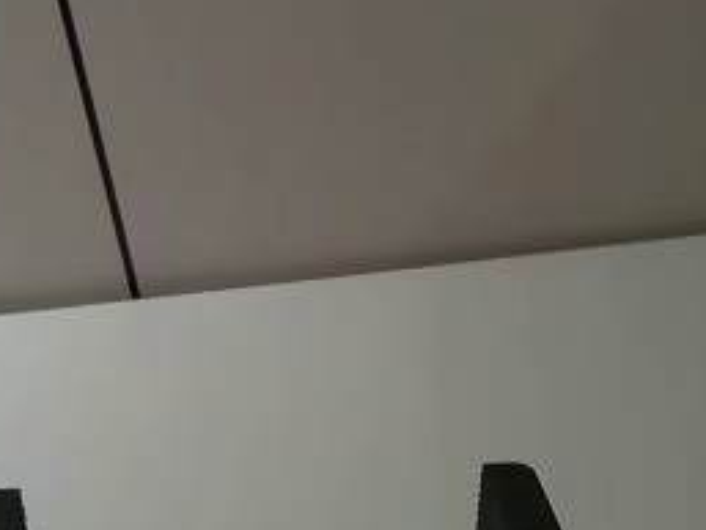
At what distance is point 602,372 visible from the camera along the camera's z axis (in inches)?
19.01

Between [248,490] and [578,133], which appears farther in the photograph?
[578,133]

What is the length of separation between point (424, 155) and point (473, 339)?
89 mm

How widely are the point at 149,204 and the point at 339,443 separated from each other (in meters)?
0.153

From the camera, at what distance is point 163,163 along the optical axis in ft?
1.664

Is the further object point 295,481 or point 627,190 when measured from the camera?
point 627,190

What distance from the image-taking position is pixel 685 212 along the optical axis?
55.2cm

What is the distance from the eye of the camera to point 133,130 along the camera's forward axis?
495 millimetres

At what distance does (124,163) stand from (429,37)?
0.501ft

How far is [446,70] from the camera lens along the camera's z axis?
19.35 inches

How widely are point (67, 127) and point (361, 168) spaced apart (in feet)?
0.459

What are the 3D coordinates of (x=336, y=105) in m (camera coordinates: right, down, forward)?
(-0.009, -0.073, 0.497)

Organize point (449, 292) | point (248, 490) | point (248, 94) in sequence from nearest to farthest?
1. point (248, 490)
2. point (248, 94)
3. point (449, 292)

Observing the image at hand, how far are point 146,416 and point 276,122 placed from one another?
0.480 feet

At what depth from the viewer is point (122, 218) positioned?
0.524 metres

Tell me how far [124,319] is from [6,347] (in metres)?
0.059

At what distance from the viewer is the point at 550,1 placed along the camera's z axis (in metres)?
0.476

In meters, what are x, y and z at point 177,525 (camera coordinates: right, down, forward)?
(-0.070, 0.103, 0.426)

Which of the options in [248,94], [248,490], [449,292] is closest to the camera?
[248,490]

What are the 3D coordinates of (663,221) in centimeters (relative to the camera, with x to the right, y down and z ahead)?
(15.1, -2.2, 55.3)

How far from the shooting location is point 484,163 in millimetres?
523

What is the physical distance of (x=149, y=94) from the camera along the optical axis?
1.592 ft
